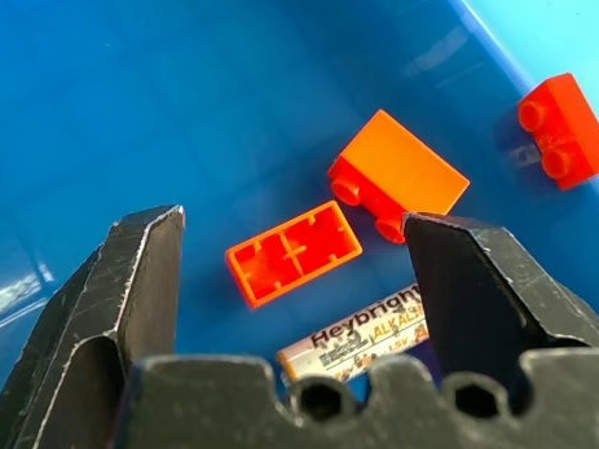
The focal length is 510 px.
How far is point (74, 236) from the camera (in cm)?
16.8
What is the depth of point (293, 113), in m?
0.187
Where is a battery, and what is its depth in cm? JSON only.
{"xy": [338, 351], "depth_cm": 15.1}
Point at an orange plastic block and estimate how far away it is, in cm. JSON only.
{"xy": [312, 243], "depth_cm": 15.4}
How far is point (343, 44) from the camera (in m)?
0.196
